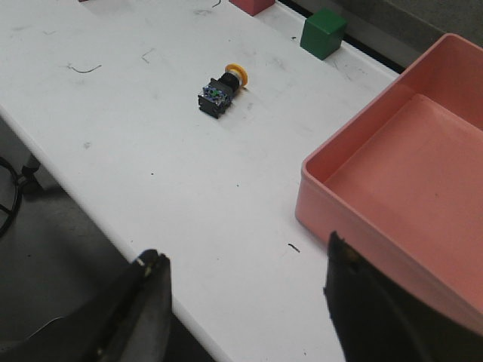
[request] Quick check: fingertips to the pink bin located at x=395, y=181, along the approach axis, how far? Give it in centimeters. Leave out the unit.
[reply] 34.1
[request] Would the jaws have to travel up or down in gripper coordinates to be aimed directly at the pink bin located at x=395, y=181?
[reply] down
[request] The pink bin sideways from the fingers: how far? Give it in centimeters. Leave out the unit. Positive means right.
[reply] 19.1
